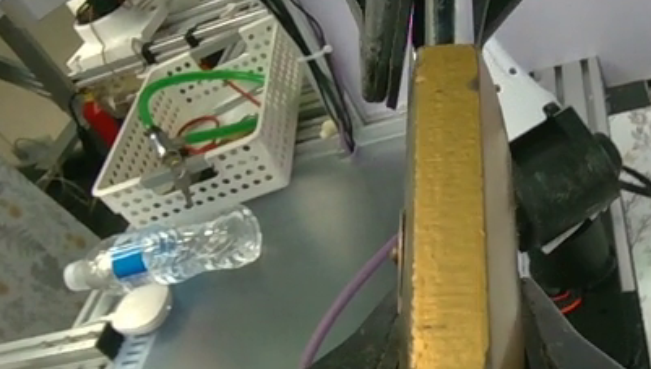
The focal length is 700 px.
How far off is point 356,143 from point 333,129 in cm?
4.1

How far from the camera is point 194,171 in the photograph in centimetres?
79.4

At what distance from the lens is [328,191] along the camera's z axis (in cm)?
78.4

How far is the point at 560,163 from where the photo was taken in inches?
17.28

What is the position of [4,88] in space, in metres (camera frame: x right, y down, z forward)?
(-1.186, -0.359, 2.959)

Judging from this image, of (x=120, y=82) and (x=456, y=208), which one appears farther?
(x=120, y=82)

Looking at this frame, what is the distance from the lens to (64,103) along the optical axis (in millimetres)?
2869

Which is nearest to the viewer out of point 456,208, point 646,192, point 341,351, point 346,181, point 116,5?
point 456,208

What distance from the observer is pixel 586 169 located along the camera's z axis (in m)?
0.436

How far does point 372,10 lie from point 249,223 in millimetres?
620

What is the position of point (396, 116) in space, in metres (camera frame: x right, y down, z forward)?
(0.087, -0.081, 0.835)

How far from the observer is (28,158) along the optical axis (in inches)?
108.87

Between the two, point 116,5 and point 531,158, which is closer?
point 531,158

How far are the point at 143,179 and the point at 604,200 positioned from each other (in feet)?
1.692

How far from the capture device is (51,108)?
9.810 ft

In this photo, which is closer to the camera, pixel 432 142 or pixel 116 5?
pixel 432 142

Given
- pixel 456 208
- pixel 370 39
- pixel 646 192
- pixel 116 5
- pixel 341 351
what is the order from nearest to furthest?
pixel 456 208 → pixel 341 351 → pixel 370 39 → pixel 646 192 → pixel 116 5

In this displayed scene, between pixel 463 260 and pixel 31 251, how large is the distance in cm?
238.8

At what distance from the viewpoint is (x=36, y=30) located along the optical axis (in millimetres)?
2769

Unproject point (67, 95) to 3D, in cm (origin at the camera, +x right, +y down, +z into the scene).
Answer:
(-93.3, -33.0, 286.3)

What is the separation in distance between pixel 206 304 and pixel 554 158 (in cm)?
41.6

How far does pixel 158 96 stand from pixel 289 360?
19.43 inches

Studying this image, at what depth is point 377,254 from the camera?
67.0cm
